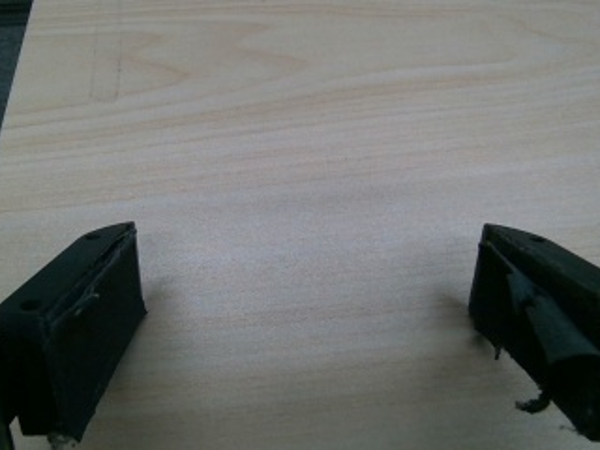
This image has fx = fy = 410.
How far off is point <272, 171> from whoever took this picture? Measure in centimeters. That's 12.2 cm.
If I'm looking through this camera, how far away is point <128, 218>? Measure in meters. Looks like 0.111 m.
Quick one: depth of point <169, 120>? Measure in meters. Point <169, 120> sits about 0.129 m away.
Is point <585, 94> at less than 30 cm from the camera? Yes
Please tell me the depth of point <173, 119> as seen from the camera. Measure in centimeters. The depth is 12.9 cm.
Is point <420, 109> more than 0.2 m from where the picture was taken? No
